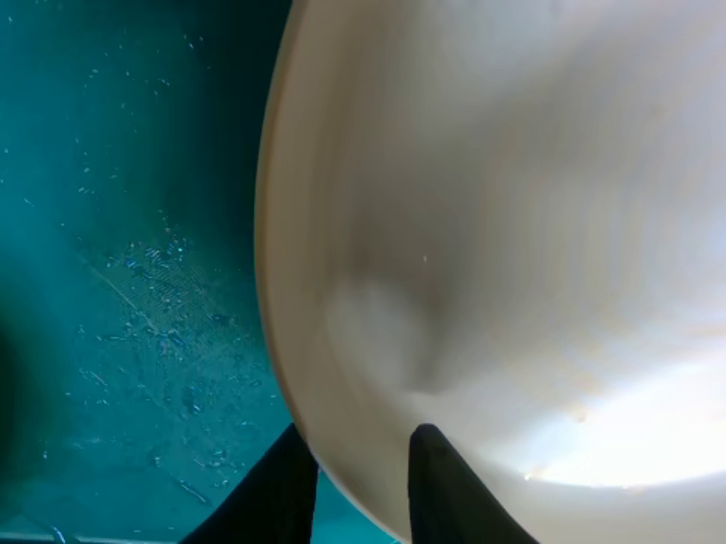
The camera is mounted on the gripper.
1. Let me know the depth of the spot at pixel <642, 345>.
approximately 11.2 cm
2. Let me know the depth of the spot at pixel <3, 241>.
approximately 8.6 cm
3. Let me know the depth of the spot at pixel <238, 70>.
approximately 7.7 cm
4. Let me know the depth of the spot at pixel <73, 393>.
approximately 10.3 cm
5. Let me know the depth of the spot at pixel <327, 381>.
approximately 9.6 cm
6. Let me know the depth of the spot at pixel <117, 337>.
approximately 9.7 cm
